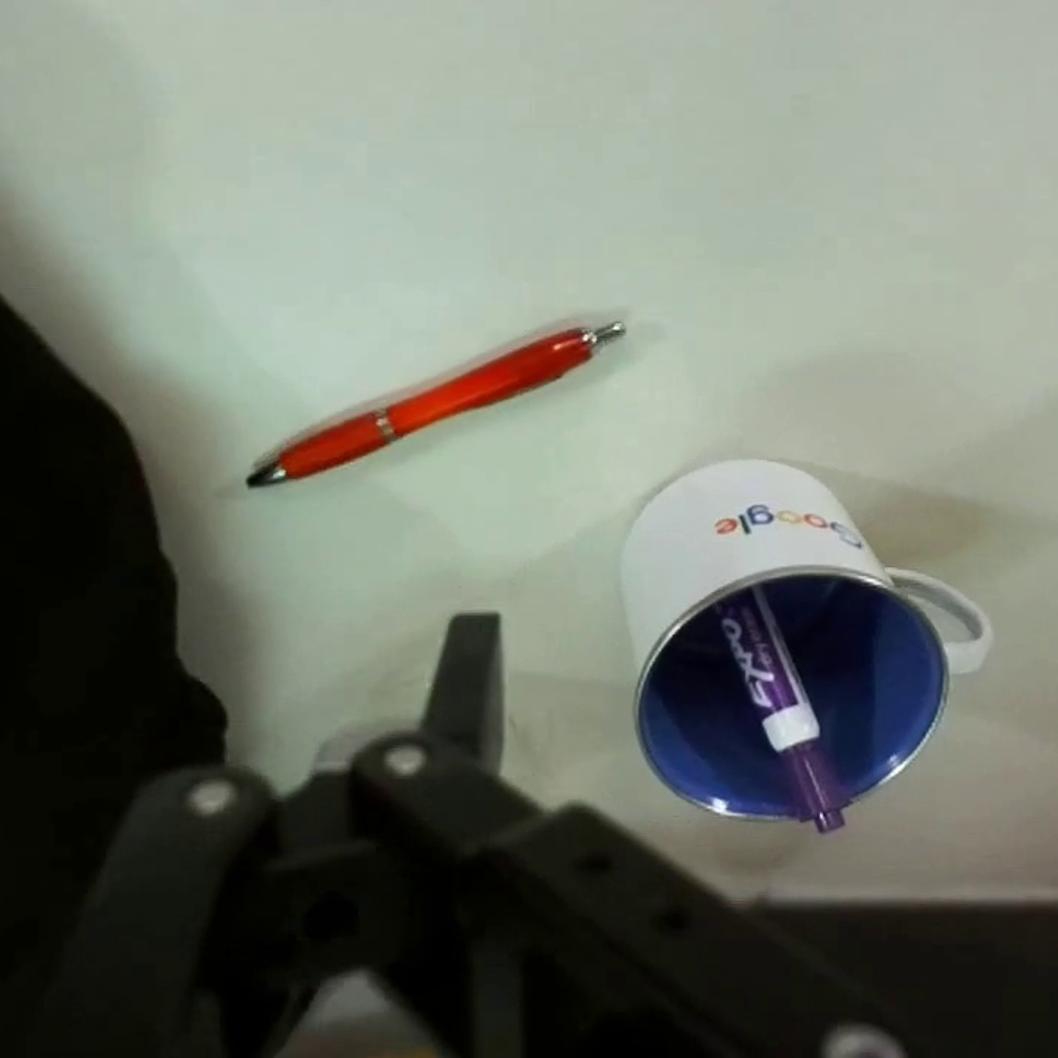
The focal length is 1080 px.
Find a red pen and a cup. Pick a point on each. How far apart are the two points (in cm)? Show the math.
Red pen: pixel (516, 372), depth ~ 35.1 cm
Cup: pixel (745, 526), depth ~ 33.6 cm
Difference across the image ~ 8.8 cm
Depth difference = 35.1 - 33.6 = 1.5 cm
Straight-line distance = sqrt(difference across the image**2 + depth difference**2) = sqrt(8.8**2 + 1.5**2) = 8.9 cm
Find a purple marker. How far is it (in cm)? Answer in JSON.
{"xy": [738, 626], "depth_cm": 36.8}
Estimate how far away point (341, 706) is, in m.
0.423
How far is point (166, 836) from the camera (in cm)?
10.1
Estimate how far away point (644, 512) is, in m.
0.385
